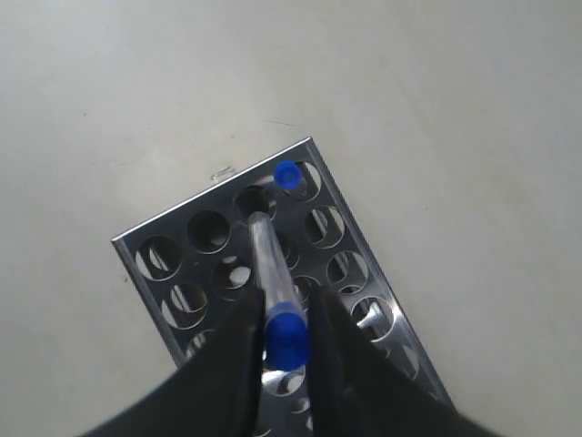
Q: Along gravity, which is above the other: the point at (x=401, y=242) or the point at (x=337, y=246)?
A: It's the point at (x=337, y=246).
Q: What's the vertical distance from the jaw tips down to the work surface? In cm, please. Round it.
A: The tips are 18 centimetres up.
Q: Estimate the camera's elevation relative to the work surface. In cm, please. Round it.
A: It's 30 centimetres up.
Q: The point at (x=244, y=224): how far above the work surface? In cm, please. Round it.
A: Its height is 9 centimetres.
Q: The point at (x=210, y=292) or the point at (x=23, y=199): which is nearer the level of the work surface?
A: It's the point at (x=23, y=199).
